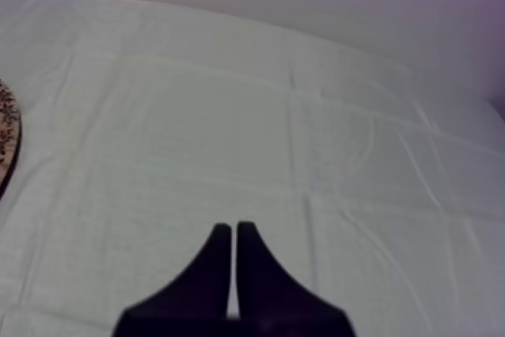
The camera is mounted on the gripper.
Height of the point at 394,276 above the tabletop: 0.0 cm
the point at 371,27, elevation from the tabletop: 5.2 cm
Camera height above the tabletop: 26.3 cm
